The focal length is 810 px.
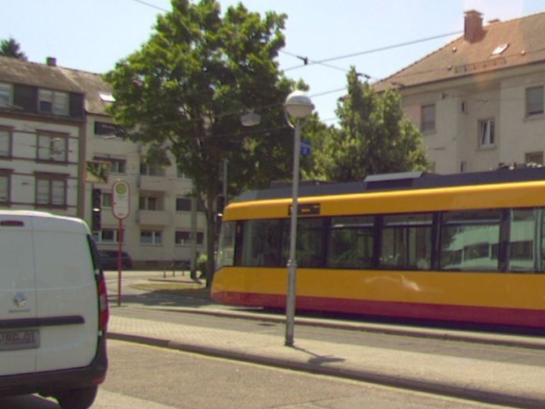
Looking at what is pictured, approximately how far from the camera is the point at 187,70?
1220 inches

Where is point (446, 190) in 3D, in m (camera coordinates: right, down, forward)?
(3.62, -0.30, 16.59)

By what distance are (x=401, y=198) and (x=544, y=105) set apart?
63.7 feet

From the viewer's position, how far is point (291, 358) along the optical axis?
34.7 feet

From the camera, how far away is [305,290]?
19.9 meters

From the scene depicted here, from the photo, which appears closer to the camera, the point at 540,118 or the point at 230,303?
the point at 230,303

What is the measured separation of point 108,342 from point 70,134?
62450 mm

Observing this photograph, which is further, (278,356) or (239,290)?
(239,290)

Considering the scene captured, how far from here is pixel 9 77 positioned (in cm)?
6712

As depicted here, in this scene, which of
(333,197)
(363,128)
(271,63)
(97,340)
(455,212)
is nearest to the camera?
(97,340)

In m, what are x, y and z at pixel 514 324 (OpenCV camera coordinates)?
(4.58, 2.21, 14.83)

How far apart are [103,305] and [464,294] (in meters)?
10.3

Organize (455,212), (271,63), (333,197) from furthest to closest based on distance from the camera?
(271,63) → (333,197) → (455,212)

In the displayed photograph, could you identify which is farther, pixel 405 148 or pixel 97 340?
pixel 405 148

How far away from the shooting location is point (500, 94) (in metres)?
36.2

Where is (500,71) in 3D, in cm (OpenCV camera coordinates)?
(1035, -590, 3577)

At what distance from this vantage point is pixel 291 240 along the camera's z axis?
12.2 m

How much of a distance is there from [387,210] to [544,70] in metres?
19.6

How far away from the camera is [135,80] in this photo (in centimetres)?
3176

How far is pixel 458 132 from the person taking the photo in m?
38.4

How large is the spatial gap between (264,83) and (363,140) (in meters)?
7.11

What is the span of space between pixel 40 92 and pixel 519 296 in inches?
2239

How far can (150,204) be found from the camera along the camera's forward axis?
238 ft
